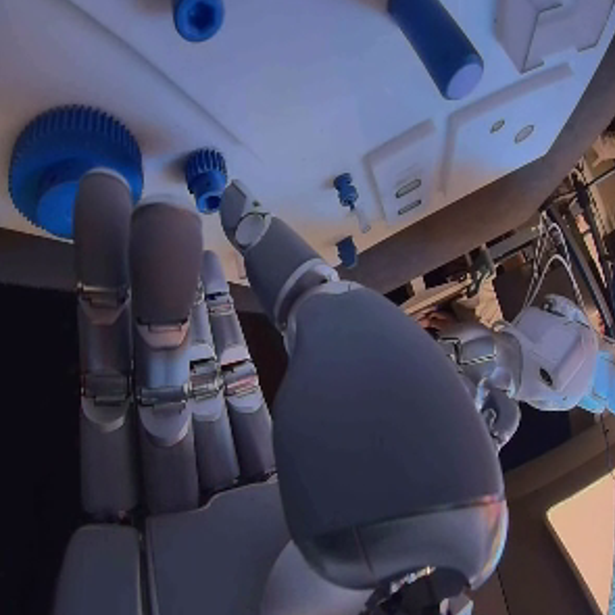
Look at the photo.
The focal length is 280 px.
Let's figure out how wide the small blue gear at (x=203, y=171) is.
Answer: Probably around 2.0 centimetres.
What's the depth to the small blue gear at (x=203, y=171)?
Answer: The small blue gear at (x=203, y=171) sits about 12.5 centimetres away.
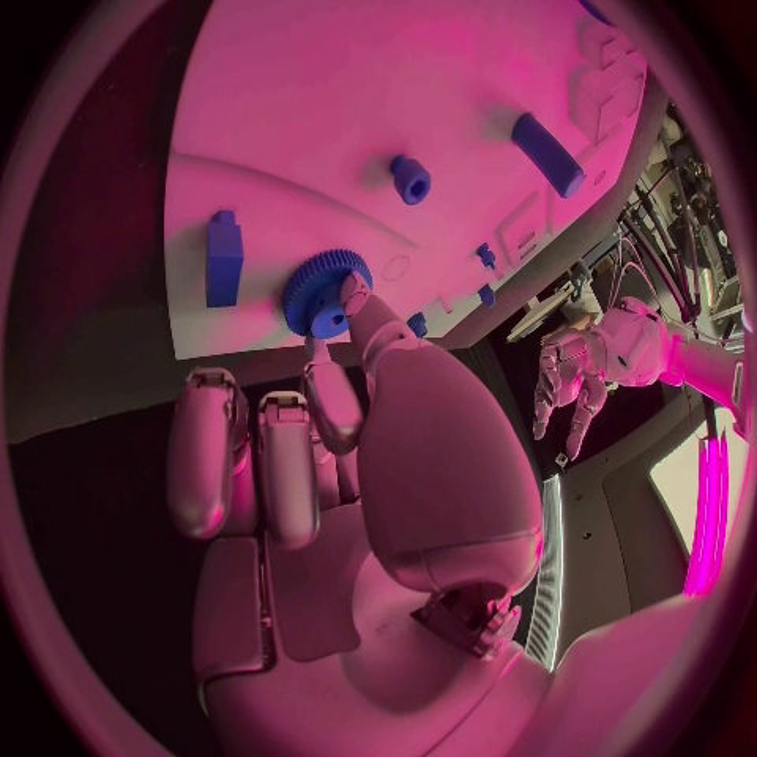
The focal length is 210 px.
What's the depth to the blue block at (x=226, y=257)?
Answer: The blue block at (x=226, y=257) sits about 5.5 centimetres away.
